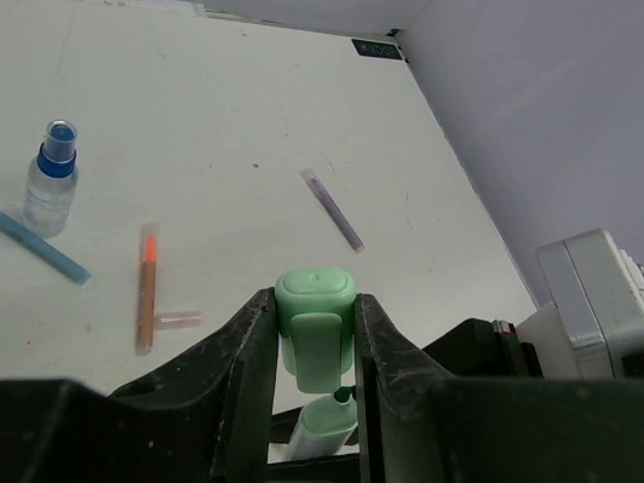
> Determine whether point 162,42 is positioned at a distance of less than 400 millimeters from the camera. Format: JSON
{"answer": false}
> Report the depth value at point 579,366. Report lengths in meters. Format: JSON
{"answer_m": 0.136}
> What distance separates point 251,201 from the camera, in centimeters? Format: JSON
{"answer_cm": 52.4}
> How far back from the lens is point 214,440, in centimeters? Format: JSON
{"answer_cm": 6.8}
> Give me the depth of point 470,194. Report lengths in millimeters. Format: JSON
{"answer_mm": 766}
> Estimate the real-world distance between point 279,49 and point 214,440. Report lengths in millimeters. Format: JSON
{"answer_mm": 666}
